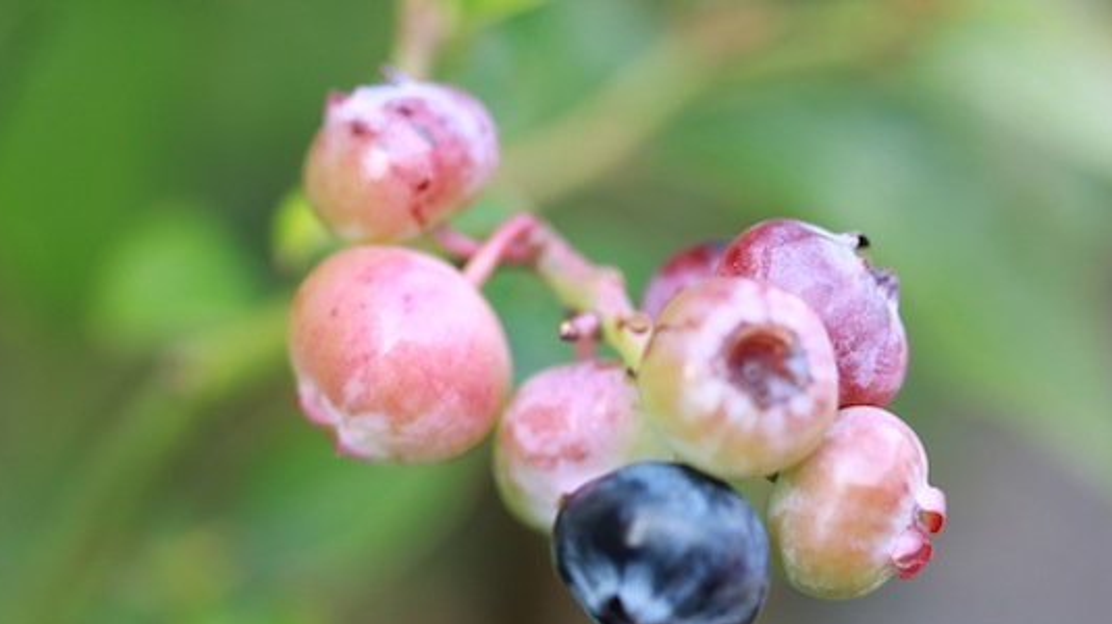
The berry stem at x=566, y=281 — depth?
16.1 centimeters
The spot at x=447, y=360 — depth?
15.1 centimeters
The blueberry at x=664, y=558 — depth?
13.8 centimeters
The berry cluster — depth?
14.9 centimeters
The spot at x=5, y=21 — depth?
22.5 centimeters
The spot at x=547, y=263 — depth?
16.3 centimeters
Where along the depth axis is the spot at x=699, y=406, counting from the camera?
13.7 centimeters
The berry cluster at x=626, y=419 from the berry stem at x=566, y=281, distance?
1.6 centimeters
